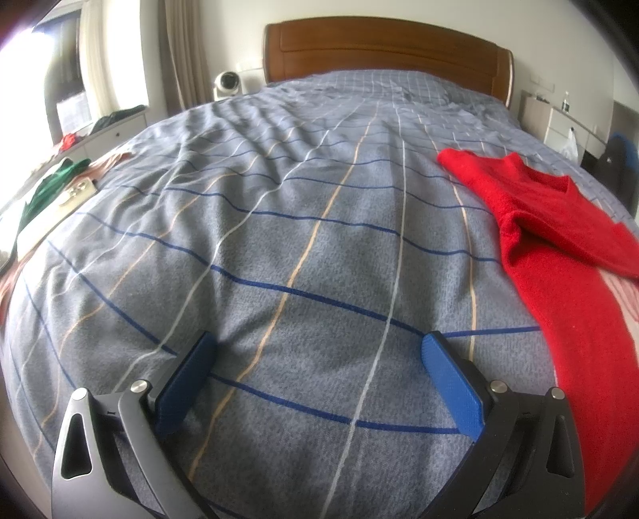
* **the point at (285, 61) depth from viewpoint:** 1.205 m
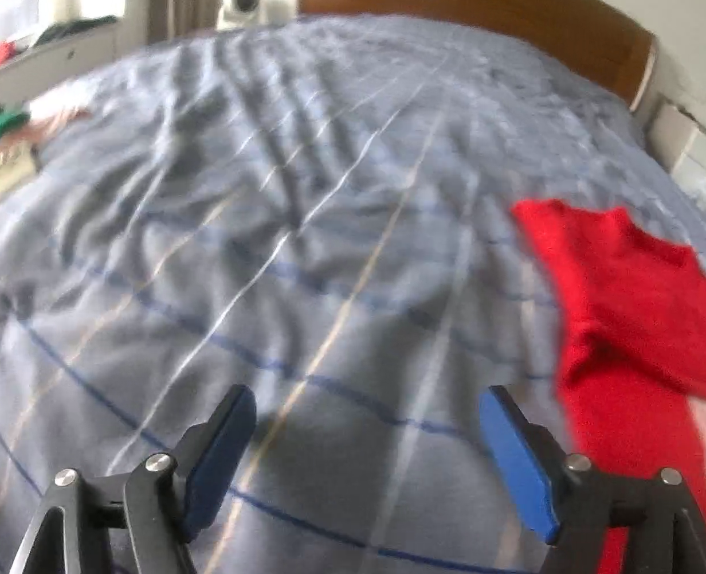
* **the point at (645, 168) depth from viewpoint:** 0.567 m
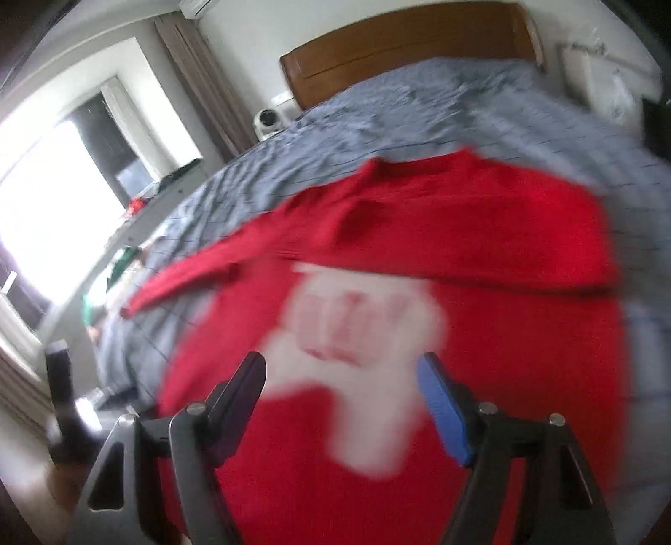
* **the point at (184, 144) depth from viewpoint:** 1.813 m
